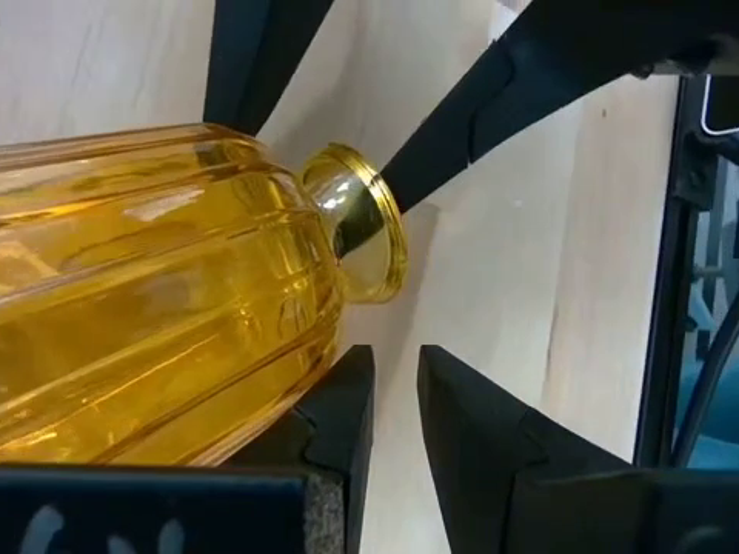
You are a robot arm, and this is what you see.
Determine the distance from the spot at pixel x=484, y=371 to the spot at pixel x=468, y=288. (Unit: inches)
1.0 inches.
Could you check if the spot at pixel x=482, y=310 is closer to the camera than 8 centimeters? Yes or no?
No.
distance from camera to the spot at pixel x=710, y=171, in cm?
18.8 centimeters.
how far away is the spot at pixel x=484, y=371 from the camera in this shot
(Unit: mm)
155 millimeters.
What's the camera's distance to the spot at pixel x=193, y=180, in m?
0.086 meters.
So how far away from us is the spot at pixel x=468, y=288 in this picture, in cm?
15.3 centimeters.
